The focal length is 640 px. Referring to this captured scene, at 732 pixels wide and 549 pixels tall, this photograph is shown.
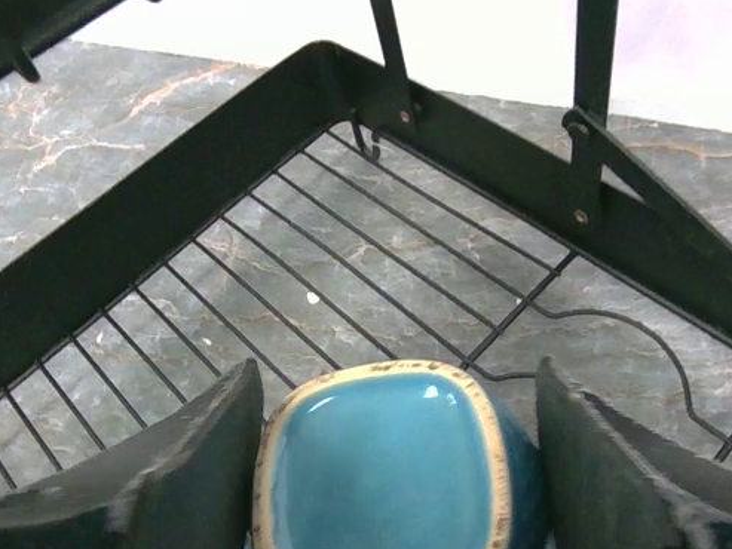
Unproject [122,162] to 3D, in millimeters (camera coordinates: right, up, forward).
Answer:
(-147, 67, 403)

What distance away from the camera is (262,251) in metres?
0.328

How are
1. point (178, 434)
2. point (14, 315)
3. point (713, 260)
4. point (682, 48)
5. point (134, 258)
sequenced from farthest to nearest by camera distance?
point (682, 48) > point (134, 258) > point (14, 315) > point (713, 260) > point (178, 434)

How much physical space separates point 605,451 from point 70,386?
0.891ft

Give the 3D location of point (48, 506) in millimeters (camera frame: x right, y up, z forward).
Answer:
(-34, -25, 70)

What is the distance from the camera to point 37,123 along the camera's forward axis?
44.6cm

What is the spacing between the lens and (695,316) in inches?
9.12

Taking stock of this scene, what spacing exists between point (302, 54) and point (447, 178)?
90 millimetres

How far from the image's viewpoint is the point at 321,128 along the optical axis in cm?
33.9

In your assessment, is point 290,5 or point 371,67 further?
point 290,5

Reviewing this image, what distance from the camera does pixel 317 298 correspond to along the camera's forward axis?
0.305 meters

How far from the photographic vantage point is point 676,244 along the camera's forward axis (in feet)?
0.695

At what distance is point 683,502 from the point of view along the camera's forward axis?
68 millimetres

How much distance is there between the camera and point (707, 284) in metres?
0.212

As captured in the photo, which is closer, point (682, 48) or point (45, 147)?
point (682, 48)

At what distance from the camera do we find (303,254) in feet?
1.053

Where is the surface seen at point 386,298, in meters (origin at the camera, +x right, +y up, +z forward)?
(0.010, -0.011, 0.284)

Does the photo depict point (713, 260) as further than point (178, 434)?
Yes

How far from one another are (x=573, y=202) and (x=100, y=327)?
0.225 meters

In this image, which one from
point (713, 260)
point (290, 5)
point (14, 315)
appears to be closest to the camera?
point (713, 260)

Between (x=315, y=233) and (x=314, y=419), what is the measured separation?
8.23 inches

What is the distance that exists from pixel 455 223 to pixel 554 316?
6.7 cm

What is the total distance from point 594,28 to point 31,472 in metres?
0.279
